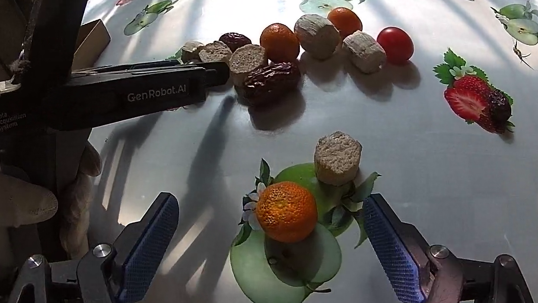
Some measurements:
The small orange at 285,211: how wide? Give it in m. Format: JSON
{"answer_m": 0.03}

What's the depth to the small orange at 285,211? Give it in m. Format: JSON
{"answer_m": 0.12}

